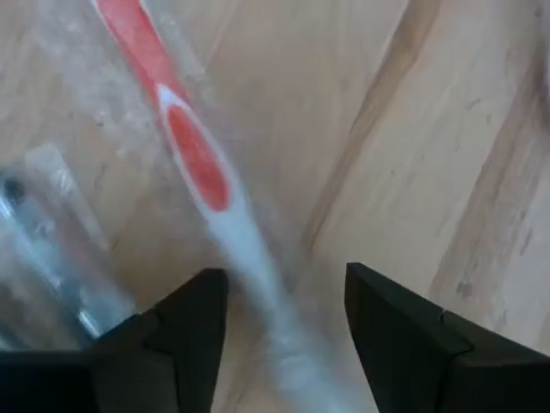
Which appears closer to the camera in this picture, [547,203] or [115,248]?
[115,248]

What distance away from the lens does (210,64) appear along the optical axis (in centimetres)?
10.0

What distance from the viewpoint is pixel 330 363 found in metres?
0.11

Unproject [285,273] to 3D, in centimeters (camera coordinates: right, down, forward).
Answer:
(0.3, 1.9, 10.8)

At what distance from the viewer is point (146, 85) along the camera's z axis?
0.10 m

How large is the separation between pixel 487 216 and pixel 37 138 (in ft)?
0.44

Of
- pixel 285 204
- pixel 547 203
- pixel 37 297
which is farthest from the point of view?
pixel 547 203

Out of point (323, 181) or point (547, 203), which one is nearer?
point (323, 181)

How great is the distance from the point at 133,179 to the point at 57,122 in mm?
24

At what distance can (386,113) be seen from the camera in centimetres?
11.4

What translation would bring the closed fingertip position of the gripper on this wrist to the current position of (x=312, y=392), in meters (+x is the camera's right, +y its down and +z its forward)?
(0.009, 0.036, 0.002)

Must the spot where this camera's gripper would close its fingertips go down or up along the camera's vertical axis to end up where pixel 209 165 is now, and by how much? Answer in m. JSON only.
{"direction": "up", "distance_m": 0.031}

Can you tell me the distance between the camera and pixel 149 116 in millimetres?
97

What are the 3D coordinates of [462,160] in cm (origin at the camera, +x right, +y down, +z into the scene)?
(5.9, -1.5, 12.1)

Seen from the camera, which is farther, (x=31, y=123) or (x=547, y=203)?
(x=547, y=203)

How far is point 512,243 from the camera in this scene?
128 millimetres

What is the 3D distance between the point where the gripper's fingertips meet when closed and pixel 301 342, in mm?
21

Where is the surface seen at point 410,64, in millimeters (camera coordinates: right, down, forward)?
(41, -43, 115)

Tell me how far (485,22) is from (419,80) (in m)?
0.03

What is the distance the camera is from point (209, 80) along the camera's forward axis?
0.10 meters

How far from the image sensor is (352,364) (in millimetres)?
115

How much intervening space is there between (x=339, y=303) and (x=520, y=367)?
6.7 cm

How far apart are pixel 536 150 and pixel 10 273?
0.16m

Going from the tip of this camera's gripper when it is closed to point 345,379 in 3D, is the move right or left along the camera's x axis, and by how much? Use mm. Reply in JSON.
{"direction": "right", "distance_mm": 19}

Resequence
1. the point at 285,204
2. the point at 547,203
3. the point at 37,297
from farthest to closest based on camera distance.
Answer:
the point at 547,203 → the point at 285,204 → the point at 37,297

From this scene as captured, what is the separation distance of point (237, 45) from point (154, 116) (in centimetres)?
3.0

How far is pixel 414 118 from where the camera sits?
11.6 centimetres
